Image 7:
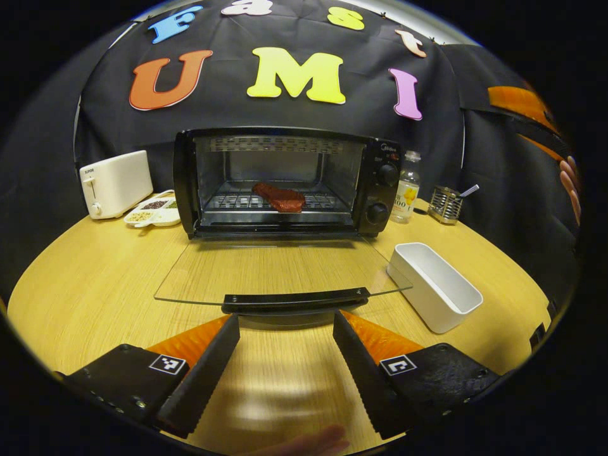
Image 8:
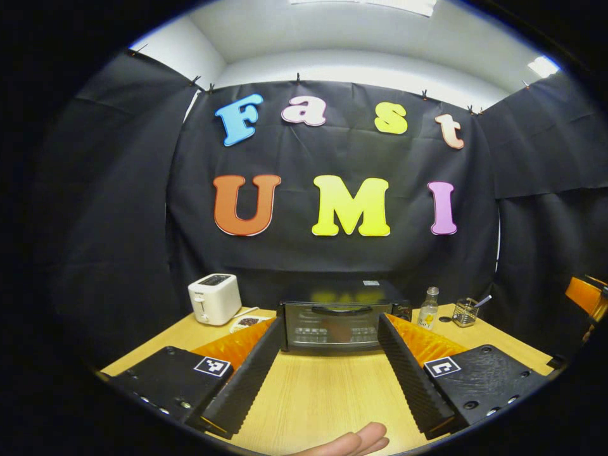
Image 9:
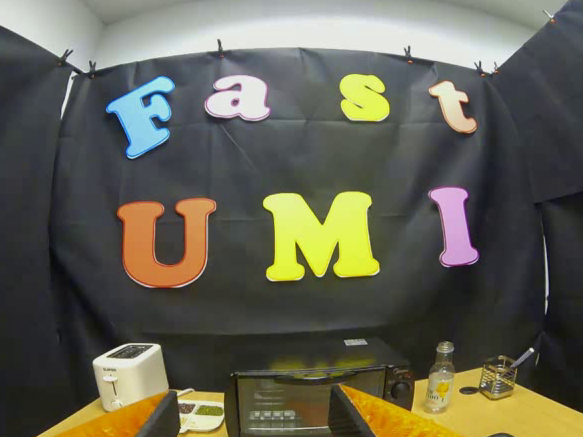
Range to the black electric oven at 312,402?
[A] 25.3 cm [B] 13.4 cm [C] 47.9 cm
C
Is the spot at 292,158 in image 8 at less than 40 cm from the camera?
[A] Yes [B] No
B
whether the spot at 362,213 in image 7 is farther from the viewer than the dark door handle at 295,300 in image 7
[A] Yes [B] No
A
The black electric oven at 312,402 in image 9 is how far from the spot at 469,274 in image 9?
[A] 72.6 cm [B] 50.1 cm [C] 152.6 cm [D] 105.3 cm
A
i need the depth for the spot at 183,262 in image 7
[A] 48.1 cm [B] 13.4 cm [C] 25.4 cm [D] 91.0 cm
C
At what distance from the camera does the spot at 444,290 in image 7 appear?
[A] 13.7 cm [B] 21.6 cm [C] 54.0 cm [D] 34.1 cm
B
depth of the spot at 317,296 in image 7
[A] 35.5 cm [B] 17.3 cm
B
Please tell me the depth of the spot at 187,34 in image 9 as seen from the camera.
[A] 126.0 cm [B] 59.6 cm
A
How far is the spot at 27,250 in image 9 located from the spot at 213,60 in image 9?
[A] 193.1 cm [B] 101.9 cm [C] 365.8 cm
B
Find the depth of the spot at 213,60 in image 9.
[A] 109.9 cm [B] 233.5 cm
A
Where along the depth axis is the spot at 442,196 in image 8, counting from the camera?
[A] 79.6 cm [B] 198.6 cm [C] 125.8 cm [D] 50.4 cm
A
